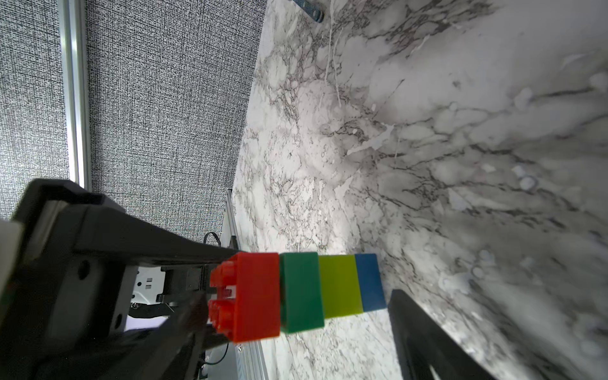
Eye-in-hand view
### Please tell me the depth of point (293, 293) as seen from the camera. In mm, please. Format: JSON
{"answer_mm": 101}

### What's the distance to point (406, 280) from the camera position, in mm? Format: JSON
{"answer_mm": 132}

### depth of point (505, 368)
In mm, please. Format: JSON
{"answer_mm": 92}

